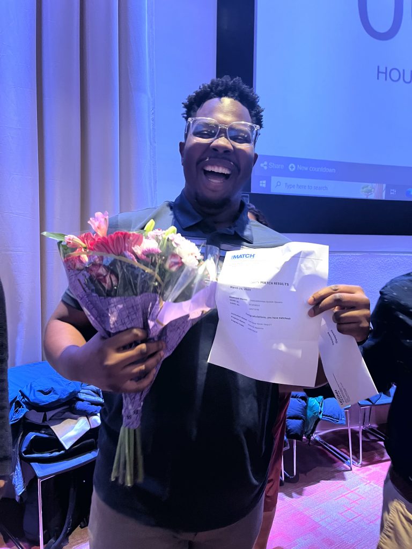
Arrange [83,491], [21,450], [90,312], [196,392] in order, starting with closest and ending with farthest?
1. [90,312]
2. [196,392]
3. [21,450]
4. [83,491]

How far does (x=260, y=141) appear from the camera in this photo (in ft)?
7.32

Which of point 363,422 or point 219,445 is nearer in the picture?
point 219,445

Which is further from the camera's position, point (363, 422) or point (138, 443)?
point (363, 422)

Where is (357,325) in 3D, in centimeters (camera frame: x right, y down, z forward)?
(31, 10, 72)

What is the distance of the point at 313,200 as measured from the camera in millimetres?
2350

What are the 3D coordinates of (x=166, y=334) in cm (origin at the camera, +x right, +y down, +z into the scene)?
(-8, 12, 69)

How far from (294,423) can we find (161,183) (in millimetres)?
1606

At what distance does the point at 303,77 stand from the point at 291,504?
8.26ft

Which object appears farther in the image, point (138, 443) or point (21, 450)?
point (21, 450)

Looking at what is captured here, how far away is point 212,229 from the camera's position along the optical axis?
991 mm

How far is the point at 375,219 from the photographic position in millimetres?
2523

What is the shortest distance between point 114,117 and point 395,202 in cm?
198

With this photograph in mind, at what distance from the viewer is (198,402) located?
80cm

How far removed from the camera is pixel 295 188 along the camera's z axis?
7.61ft

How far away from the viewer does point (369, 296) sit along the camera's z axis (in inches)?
99.8

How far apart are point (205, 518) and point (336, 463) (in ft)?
6.26

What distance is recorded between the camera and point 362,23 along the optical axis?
2258 millimetres

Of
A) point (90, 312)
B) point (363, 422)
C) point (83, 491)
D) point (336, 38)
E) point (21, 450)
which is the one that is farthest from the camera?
point (363, 422)

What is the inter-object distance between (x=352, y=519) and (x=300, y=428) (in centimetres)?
49

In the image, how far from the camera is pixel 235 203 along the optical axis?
102cm

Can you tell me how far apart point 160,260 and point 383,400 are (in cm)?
226

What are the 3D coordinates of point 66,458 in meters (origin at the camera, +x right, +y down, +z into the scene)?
(-0.60, 0.79, 1.53)
